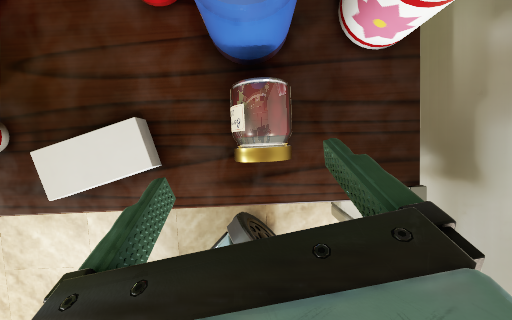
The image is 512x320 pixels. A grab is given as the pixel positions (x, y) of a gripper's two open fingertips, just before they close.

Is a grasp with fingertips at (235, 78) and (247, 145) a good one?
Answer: No

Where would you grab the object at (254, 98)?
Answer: [[224, 112], [297, 108]]

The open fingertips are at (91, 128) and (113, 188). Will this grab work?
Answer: Yes

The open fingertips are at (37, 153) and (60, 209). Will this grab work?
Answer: No

